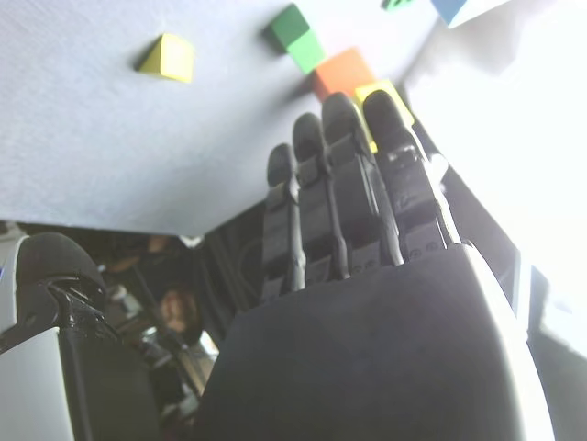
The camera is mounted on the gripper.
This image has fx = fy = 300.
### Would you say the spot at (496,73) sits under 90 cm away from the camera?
Yes

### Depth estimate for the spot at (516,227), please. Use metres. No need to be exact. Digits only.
0.65

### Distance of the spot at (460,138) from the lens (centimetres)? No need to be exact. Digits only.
61

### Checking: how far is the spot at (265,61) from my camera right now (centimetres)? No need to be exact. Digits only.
33

